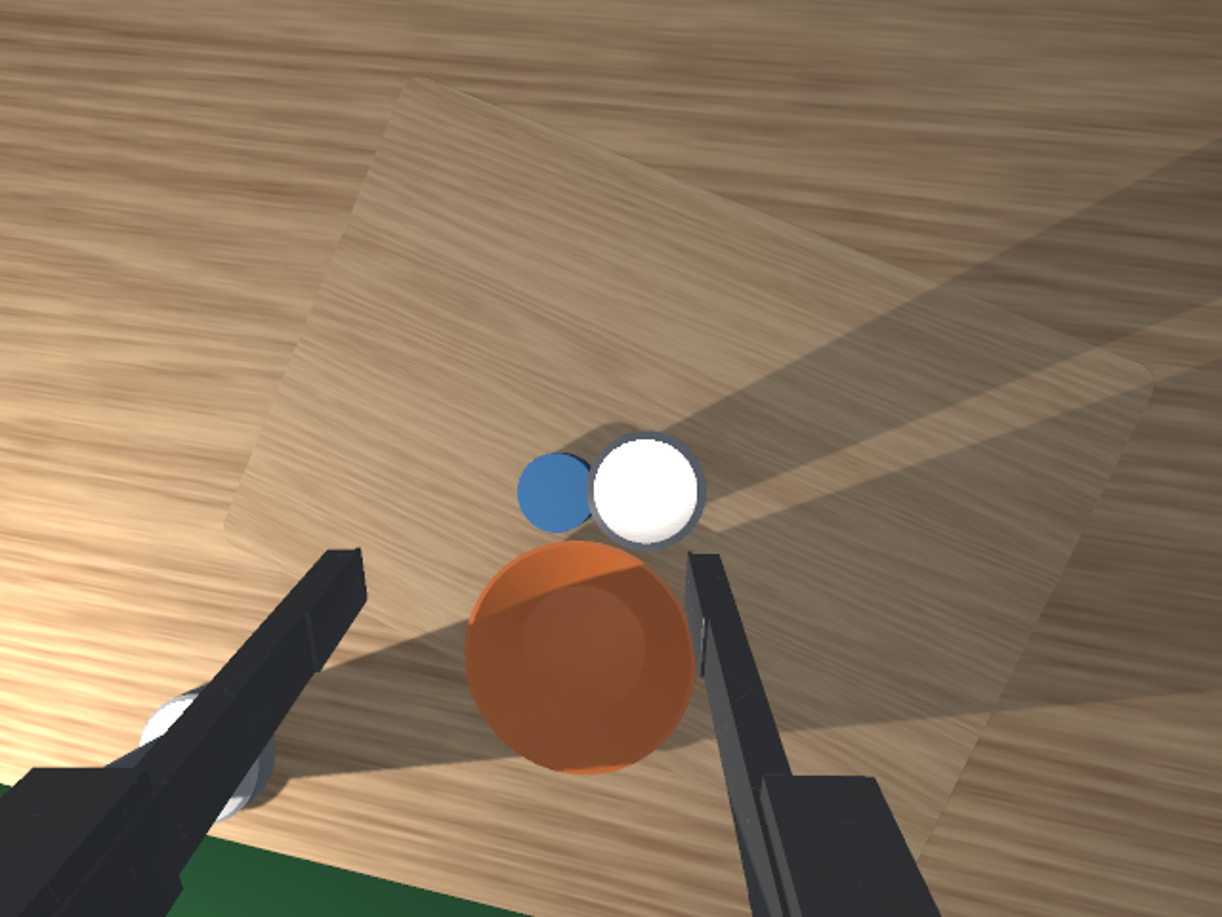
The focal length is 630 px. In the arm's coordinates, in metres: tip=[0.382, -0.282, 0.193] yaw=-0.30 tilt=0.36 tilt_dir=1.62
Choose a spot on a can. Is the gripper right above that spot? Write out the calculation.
Can: pixel (646, 490)
Spot straight below the gripper: (616, 505)
Offset right in the image ≈ 0.028 m
Offset up in the image ≈ 0.019 m
Image right, in the arm's axes = (cos(yaw), sin(yaw)) = (cos(-0.30), sin(-0.30)) = (0.955, -0.296)
Image up, in the arm's axes = (-sin(yaw), cos(yaw)) = (0.296, 0.955)
Move = offset right * image right + offset up * image up = 0.028 * (0.955, -0.296) + 0.019 * (0.296, 0.955) = (0.032, 0.010) m
Target = tip + move = (0.382, -0.282) + (0.032, 0.010) = (0.414, -0.272) m
Length of the move = sqrt(0.032^2 + 0.010^2) = 0.034 m
Lined up (within 0.02 m)? 0.034 >= 0.02, so no
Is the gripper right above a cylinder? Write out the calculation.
Cylinder: pixel (554, 491)
Spot straight below the gripper: (616, 505)
Offset right in the image ≈ -0.036 m
Offset up in the image ≈ 0.010 m
Image right, in the arm's axes = (cos(yaw), sin(yaw)) = (cos(-0.30), sin(-0.30)) = (0.955, -0.296)
Image up, in the arm's axes = (-sin(yaw), cos(yaw)) = (0.296, 0.955)
Move = offset right * image right + offset up * image up = -0.036 * (0.955, -0.296) + 0.010 * (0.296, 0.955) = (-0.031, 0.020) m
Target = tip + move = (0.382, -0.282) + (-0.031, 0.020) = (0.351, -0.262) m
Length of the move = sqrt((-0.031)^2 + 0.020^2) = 0.037 m
Lined up (within 0.02 m)? 0.037 >= 0.02, so no
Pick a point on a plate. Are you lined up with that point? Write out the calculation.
Plate: pixel (579, 658)
Spot straight below the gripper: (616, 505)
Offset right in the image ≈ -0.022 m
Offset up in the image ≈ -0.100 m
Image right, in the arm's axes = (cos(yaw), sin(yaw)) = (cos(-0.30), sin(-0.30)) = (0.955, -0.296)
Image up, in the arm's axes = (-sin(yaw), cos(yaw)) = (0.296, 0.955)
Move = offset right * image right + offset up * image up = -0.022 * (0.955, -0.296) + (-0.100) * (0.296, 0.955) = (-0.051, -0.089) m
Target = tip + move = (0.382, -0.282) + (-0.051, -0.089) = (0.331, -0.371) m
Length of the move = sqrt((-0.051)^2 + (-0.089)^2) = 0.103 m
Lined up (within 0.02 m)? 0.103 >= 0.02, so no
